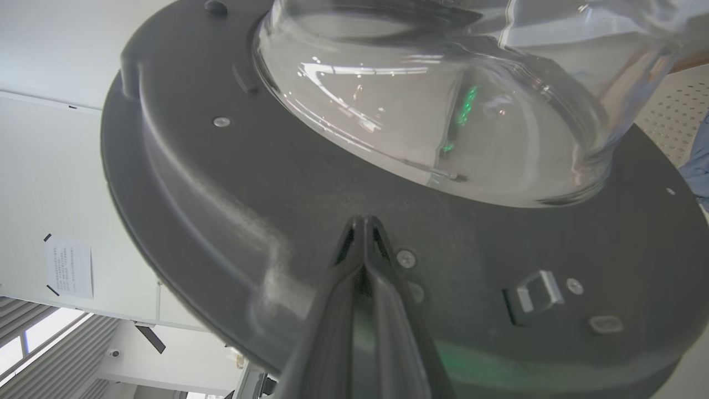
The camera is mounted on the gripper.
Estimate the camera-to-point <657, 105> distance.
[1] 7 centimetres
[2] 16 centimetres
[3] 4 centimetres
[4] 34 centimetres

4

